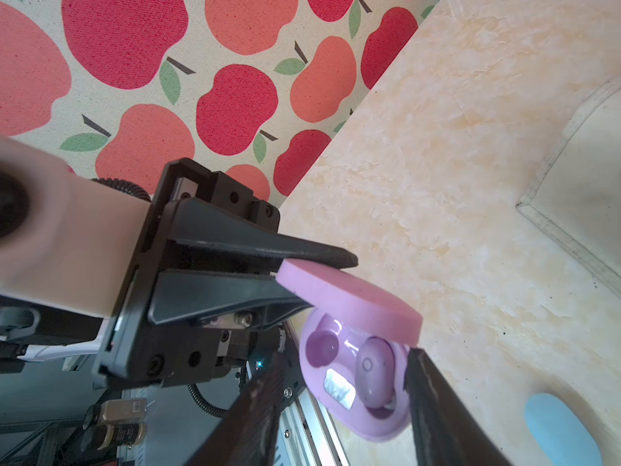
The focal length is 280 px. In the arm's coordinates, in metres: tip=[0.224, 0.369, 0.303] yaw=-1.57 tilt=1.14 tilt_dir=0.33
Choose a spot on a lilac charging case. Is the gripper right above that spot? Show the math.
Lilac charging case: pixel (346, 403)
Spot straight below the gripper: (355, 369)
Error right in the picture ≈ -0.008 m
Error up in the picture ≈ -0.009 m
Picture right, in the arm's axes = (cos(yaw), sin(yaw)) = (cos(-1.57), sin(-1.57)) = (0.001, -1.000)
Picture up, in the arm's axes = (-sin(yaw), cos(yaw)) = (1.000, 0.001)
Move = error right · picture right + error up · picture up = -0.008 · (0.001, -1.000) + (-0.009) · (1.000, 0.001) = (-0.009, 0.008) m
Target = tip + move = (0.224, 0.369) + (-0.009, 0.008) = (0.215, 0.377) m
Distance to move = √((-0.009)² + 0.008²) = 0.012 m
Lined up (within 0.02 m)? 0.012 < 0.02, so yes
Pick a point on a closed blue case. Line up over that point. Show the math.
Closed blue case: pixel (561, 430)
Spot straight below the gripper: (355, 369)
Error right in the picture ≈ 0.045 m
Error up in the picture ≈ -0.028 m
Picture right, in the arm's axes = (cos(yaw), sin(yaw)) = (cos(-1.57), sin(-1.57)) = (0.001, -1.000)
Picture up, in the arm's axes = (-sin(yaw), cos(yaw)) = (1.000, 0.001)
Move = error right · picture right + error up · picture up = 0.045 · (0.001, -1.000) + (-0.028) · (1.000, 0.001) = (-0.028, -0.045) m
Target = tip + move = (0.224, 0.369) + (-0.028, -0.045) = (0.196, 0.324) m
Distance to move = √((-0.028)² + (-0.045)²) = 0.053 m
Lined up before the move (within 0.02 m)? 0.053 ≥ 0.02, so no
